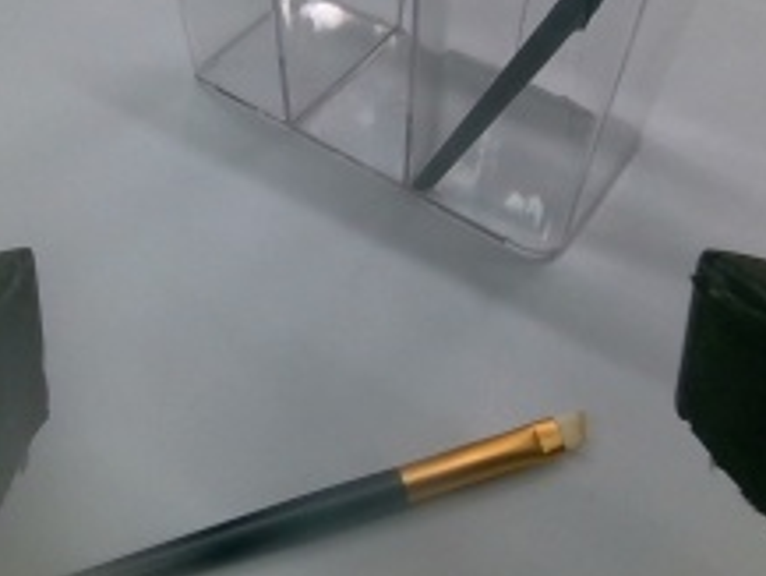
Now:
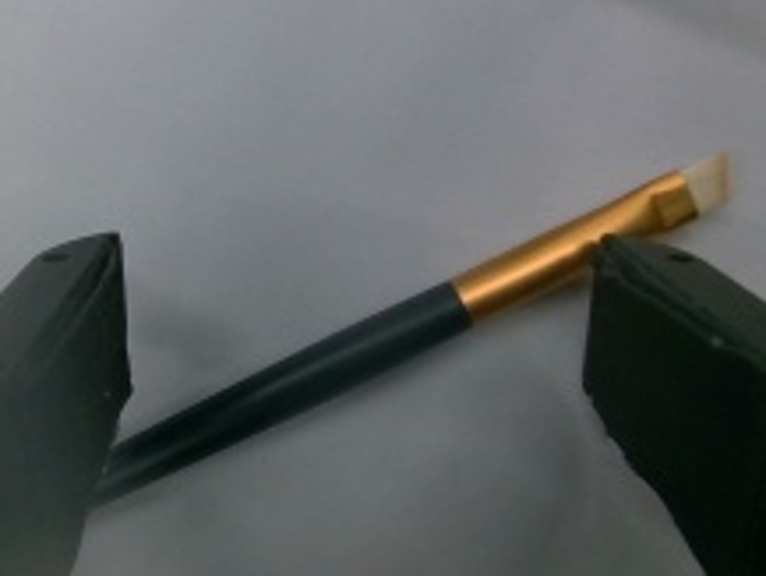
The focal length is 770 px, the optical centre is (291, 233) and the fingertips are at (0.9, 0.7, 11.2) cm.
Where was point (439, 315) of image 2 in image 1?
[379, 491]
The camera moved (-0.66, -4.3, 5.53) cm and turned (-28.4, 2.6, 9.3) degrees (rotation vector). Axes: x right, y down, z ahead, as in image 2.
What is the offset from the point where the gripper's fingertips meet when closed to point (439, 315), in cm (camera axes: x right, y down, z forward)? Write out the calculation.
In image 1: (379, 491)
Lens distortion: small
Corrected for the turn = (379, 491) rotated by (28.4, -2.6, -9.3) degrees = (349, 86)
Shift in y = 86 - 315 = -229 px
Pixels from centre = 86 - 233 = -147 px
Depth = (focal length * move down - pixels from centre * move ahead) / shift = (770 * (-4.3) - (-147) * 5.53) / (-229) = (-3311 - (-812.91)) / (-229) = -2498.09 / (-229) = 10.9 cm
Right of the camera = (x - centre x) * depth / focal length = (439 - 291) * 10.9 / 770 = 2.1 cm
Down from the camera = (y - centre y) * depth / focal length = (315 - 233) * 10.9 / 770 = 1.2 cm
Offset = (right, down, depth) - fingertips = (2.1, 1.2, 10.9) - (0.9, 0.7, 11.2) = (1.2, 0.5, -0.3) cm
Between the fingers? yes
